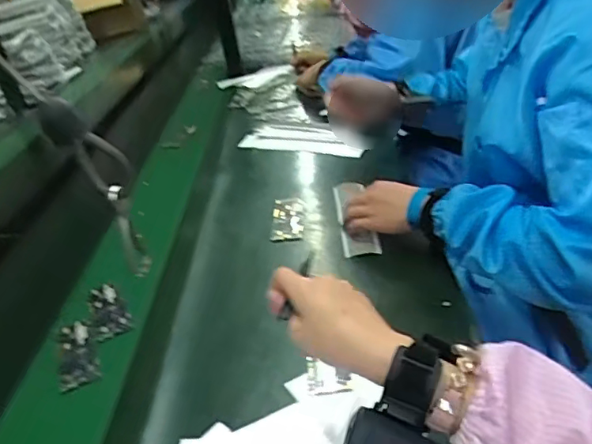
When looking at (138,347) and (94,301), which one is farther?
(94,301)

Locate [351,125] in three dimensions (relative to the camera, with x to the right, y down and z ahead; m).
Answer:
(0.103, -0.181, 1.010)

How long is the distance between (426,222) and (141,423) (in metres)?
0.403

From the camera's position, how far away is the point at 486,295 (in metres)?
0.734

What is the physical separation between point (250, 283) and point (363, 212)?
180mm

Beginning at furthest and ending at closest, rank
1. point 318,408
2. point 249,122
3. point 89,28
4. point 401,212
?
point 89,28 → point 249,122 → point 401,212 → point 318,408

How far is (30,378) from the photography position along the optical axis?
2.012 ft

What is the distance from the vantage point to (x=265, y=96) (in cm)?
131.8

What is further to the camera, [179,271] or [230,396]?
[179,271]

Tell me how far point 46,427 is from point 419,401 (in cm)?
39.4

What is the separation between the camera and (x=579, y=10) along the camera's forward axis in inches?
20.99

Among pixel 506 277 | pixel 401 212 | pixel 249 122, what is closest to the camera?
pixel 506 277

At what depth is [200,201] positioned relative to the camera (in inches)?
35.20

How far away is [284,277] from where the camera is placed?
0.468 meters

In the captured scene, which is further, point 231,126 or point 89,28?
point 89,28

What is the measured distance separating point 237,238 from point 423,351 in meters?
0.413

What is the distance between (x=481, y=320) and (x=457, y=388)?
0.395 m

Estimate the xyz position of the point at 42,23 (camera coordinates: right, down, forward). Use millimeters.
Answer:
(-944, -740, 1989)

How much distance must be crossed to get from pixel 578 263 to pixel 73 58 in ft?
6.928

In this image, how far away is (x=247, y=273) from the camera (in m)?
0.691

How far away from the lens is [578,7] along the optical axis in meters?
0.531

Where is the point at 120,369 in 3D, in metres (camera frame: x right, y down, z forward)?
(-0.198, 0.166, 0.604)

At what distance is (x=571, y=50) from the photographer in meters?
0.511
